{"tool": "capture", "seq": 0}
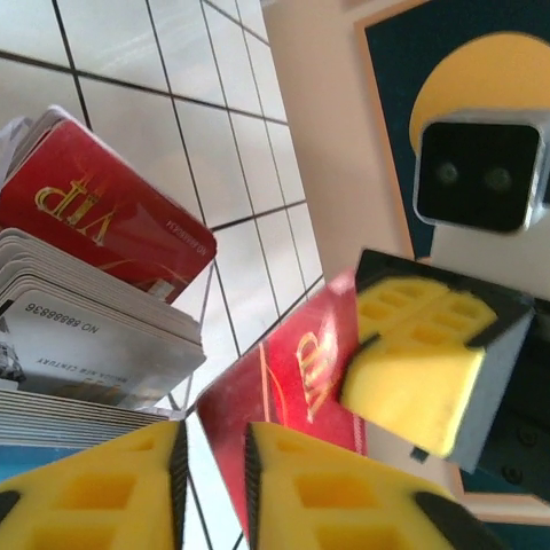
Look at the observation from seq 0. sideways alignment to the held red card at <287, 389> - right 1.6 cm
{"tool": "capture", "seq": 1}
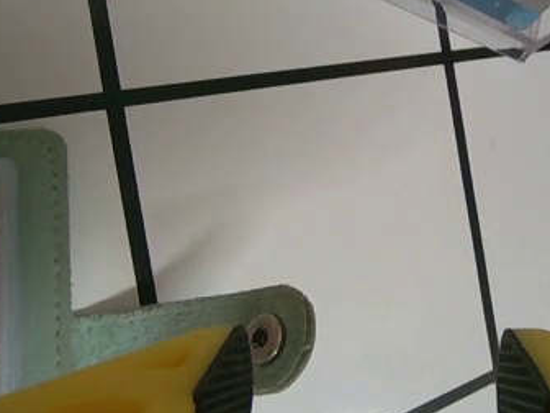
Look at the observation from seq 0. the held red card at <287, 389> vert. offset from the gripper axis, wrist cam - up 0.2 cm
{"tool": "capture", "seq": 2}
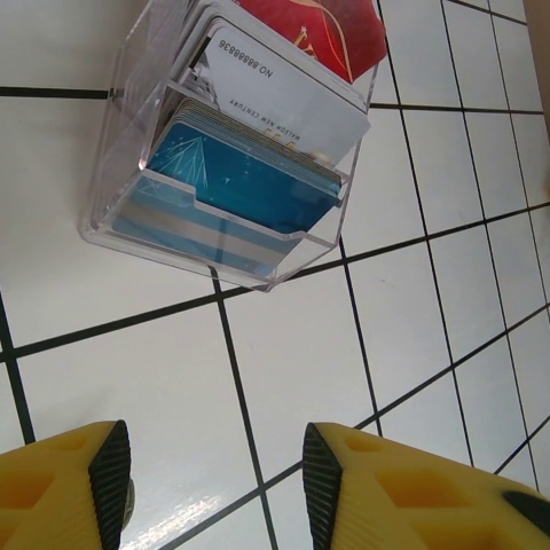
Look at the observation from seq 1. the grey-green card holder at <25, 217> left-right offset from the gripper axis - left 7.0 cm
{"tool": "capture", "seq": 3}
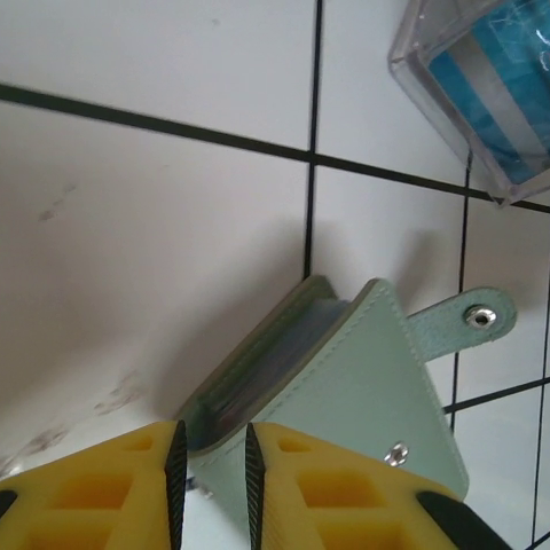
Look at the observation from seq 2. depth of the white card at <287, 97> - 18.3 cm
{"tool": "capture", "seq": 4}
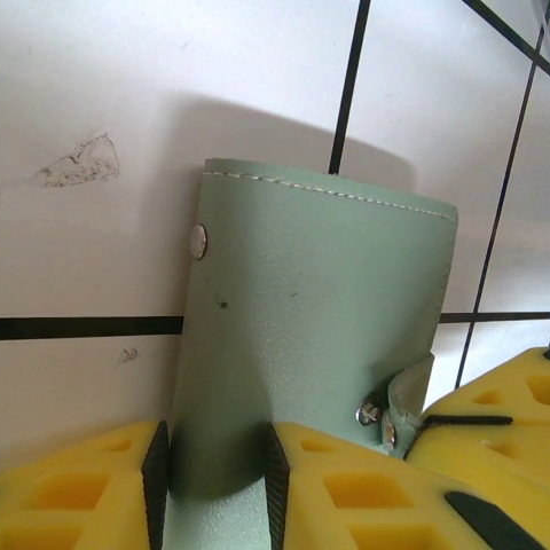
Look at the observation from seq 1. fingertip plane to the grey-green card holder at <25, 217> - 3.8 cm
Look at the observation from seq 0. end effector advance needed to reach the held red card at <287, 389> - 1.4 cm
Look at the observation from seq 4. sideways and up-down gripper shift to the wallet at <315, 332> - right 2.0 cm and up 2.1 cm
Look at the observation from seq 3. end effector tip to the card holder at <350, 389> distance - 5.0 cm
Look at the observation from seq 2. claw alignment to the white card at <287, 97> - right 2.9 cm and up 5.6 cm
